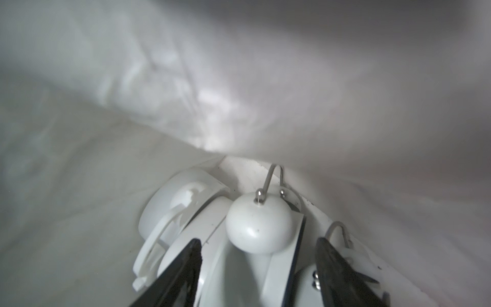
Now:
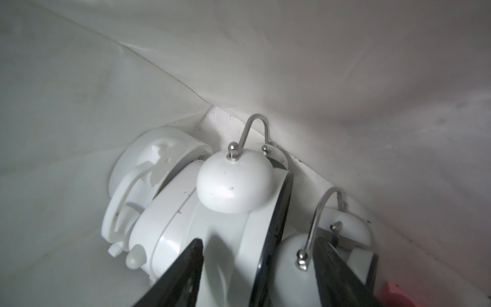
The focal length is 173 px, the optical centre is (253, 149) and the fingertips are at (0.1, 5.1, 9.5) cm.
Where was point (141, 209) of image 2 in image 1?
[166, 246]
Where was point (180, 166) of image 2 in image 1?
[204, 205]
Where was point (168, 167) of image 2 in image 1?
[195, 209]
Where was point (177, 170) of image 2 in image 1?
[200, 209]
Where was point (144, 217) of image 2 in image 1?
[169, 254]
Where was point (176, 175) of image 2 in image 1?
[199, 213]
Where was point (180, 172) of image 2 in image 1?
[203, 210]
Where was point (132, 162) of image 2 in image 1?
[165, 202]
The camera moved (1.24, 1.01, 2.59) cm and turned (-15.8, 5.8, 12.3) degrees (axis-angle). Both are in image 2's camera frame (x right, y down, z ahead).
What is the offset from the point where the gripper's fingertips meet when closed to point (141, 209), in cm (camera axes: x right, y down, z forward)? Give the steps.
Same point in image 1: (166, 246)
Lens distortion: small, but non-square pixels can throw off triangulation
Estimated depth ≈ 13.8 cm
Right of the camera ≈ -9.0 cm
Down from the camera ≈ 4.5 cm
From the fingertips = (right, down, depth) - fingertips = (-9.0, 4.5, 13.8) - (0.1, 5.1, 9.5) = (-9.1, -0.6, 4.3) cm
Is that point where the fingertips would close? no
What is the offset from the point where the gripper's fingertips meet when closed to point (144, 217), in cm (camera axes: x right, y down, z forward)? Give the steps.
Same point in image 1: (169, 254)
Lens distortion: small
With the camera's turn undone = (169, 254) rotated by (15.8, -5.8, -12.3) degrees = (177, 215)
Disparity in x = 177 - 144 = 33 px
Pixels from centre = 177 - 253 = -76 px
Depth = (focal length * move right - pixels from centre * move ahead) / disparity = (173 * 1.24 - (-76) * 2.59) / 33 = (214.52 - (-196.84)) / 33 = 411.36 / 33 = 12.5 cm
Right of the camera ≈ -8.0 cm
Down from the camera ≈ 4.6 cm
From the fingertips = (right, down, depth) - fingertips = (-8.0, 4.6, 12.5) - (0.1, 5.1, 9.5) = (-8.1, -0.5, 3.0) cm
Is that point where the fingertips would close? no
